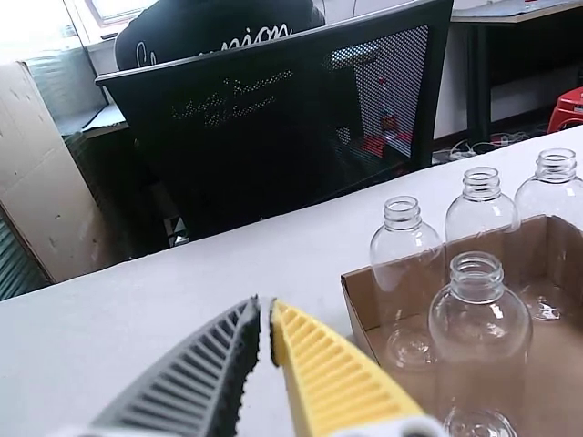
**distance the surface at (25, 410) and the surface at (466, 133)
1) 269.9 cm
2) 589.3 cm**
1

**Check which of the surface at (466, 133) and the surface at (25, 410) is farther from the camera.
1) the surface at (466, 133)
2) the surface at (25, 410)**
1

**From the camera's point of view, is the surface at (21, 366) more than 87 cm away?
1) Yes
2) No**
2

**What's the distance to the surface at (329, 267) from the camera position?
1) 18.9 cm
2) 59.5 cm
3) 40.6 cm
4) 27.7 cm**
3

